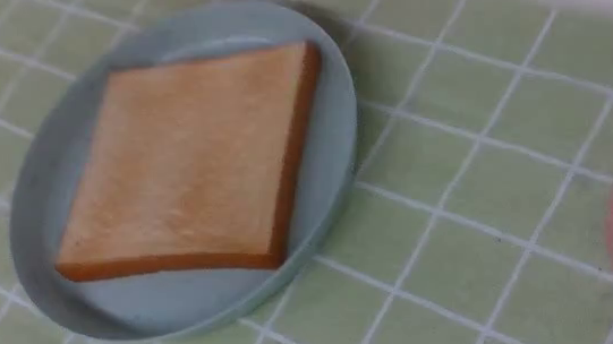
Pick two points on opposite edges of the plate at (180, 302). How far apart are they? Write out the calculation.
Actual span: about 18.7 cm
Edges: (32, 300), (340, 53)
Apparent span = sqrt((340 - 32)^2 + (300 - 53)^2) = 395 px
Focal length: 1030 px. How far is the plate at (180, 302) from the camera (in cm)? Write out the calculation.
Depth = focal length * actual span / apparent span = 1030 * 18.7 / 395 = 48.8 cm
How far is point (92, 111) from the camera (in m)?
0.54
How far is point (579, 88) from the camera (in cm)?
45.2
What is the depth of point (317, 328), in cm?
44.4
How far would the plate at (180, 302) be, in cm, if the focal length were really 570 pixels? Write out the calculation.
Depth = focal length * actual span / apparent span = 570 * 18.7 / 395 = 27.0 cm
